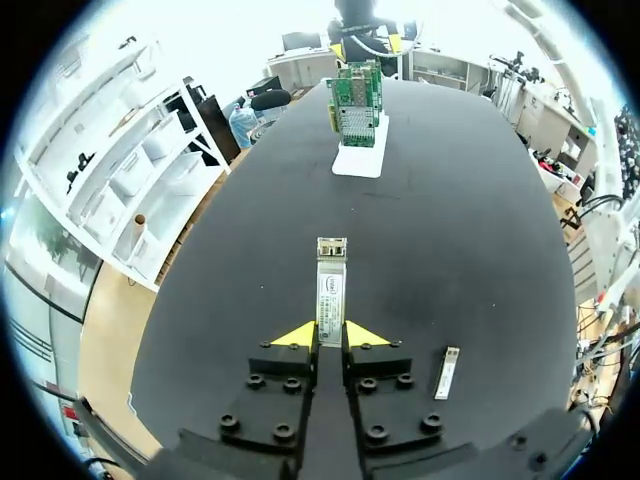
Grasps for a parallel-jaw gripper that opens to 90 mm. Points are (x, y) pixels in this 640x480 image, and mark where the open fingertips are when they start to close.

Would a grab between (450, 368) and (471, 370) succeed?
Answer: No

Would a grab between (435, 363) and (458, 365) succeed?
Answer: Yes

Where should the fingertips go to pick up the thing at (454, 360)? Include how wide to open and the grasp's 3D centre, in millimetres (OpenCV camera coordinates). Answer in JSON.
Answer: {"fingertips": [[429, 373], [459, 373]], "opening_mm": 36, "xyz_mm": [119, 133, 162]}

